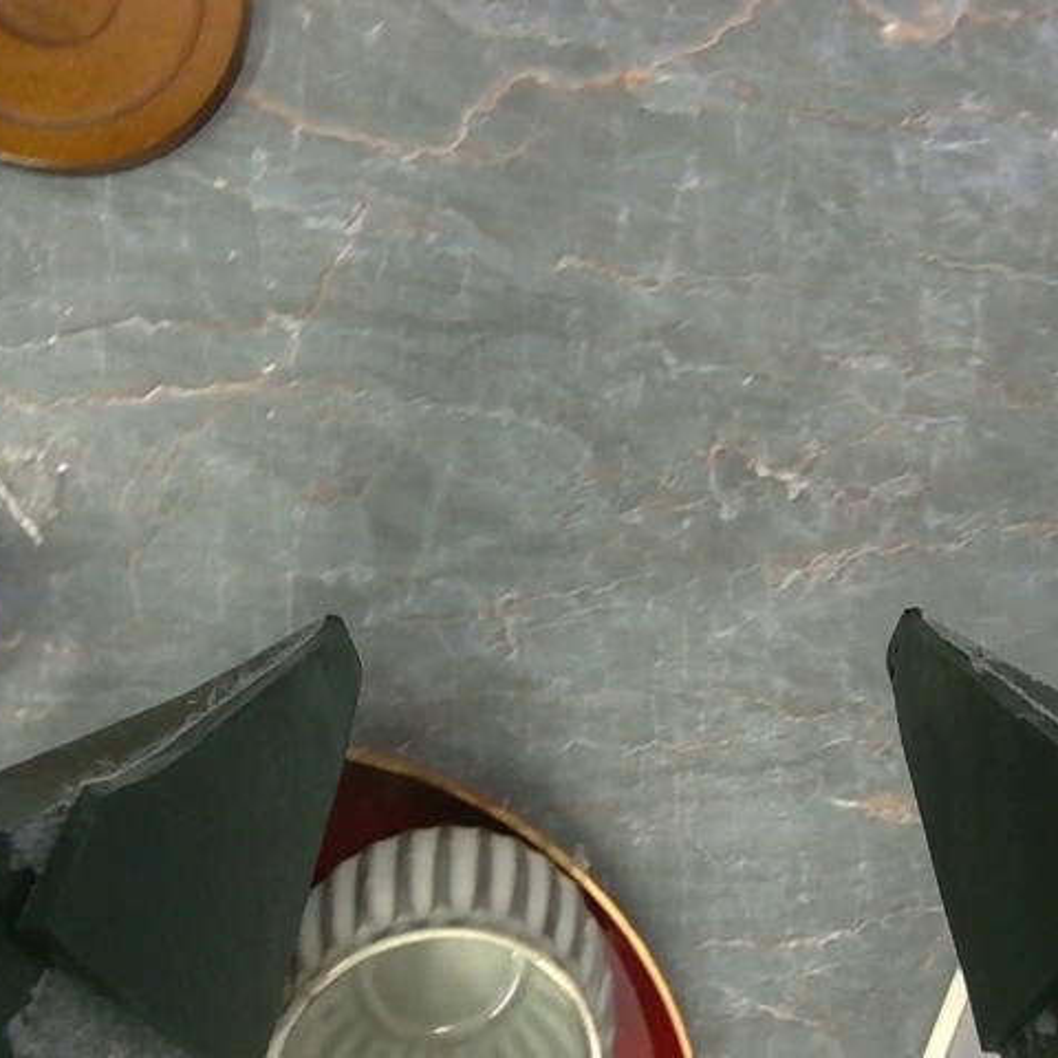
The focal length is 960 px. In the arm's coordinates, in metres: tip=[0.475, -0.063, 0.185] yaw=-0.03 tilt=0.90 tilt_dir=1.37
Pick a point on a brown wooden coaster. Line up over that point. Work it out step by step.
Brown wooden coaster: pixel (69, 82)
Going straight down, the gripper lands at: (520, 577)
Error right in the picture ≈ -0.134 m
Error up in the picture ≈ 0.149 m
Picture right, in the arm's axes = (cos(yaw), sin(yaw)) = (cos(-0.03), sin(-0.03)) = (1.000, -0.030)
Picture up, in the arm's axes = (-sin(yaw), cos(yaw)) = (0.030, 1.000)
Move = error right × picture right + error up × picture up = -0.134 × (1.000, -0.030) + 0.149 × (0.030, 1.000) = (-0.130, 0.153) m
New position = tip + move = (0.475, -0.063) + (-0.130, 0.153) = (0.345, 0.090) m
Length of the move = √((-0.130)² + 0.153²) = 0.201 m
Lined up already (within 0.02 m)? 0.201 ≥ 0.02, so no
